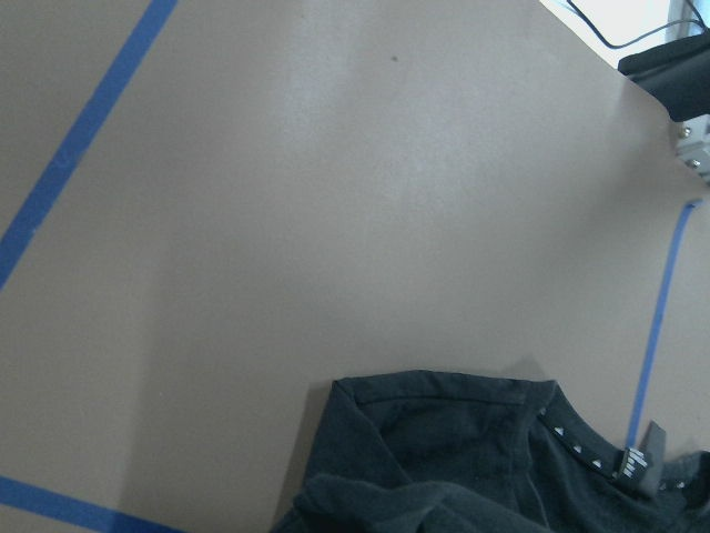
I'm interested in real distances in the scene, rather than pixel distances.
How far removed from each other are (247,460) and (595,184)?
30.7 cm

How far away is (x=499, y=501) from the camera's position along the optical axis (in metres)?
0.311

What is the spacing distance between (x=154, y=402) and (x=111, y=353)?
1.17 inches

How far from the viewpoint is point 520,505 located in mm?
318

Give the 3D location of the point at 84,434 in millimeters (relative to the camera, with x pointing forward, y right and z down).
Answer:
(225, -118, 72)

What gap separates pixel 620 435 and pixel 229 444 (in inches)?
11.07

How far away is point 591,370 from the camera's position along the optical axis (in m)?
0.363

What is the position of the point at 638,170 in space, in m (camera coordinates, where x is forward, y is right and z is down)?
(0.405, 0.222, -0.078)

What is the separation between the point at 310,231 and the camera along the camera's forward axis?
0.280 metres

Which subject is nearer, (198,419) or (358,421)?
(198,419)

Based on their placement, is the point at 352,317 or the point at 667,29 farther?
the point at 667,29

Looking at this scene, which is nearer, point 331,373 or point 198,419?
point 198,419

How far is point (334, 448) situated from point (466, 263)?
13.8 centimetres

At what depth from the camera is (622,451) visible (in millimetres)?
366

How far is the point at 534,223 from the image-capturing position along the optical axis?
0.352 meters

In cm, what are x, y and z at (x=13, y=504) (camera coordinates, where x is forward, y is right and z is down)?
(21.1, -14.1, 9.7)

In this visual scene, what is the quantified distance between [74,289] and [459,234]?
21.4 cm

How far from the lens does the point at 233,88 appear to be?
269 millimetres

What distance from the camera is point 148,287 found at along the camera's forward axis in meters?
0.242

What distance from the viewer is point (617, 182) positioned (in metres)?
0.393

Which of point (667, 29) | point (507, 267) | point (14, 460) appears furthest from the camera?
point (667, 29)

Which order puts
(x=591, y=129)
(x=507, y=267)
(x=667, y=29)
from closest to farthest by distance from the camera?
(x=507, y=267) → (x=591, y=129) → (x=667, y=29)
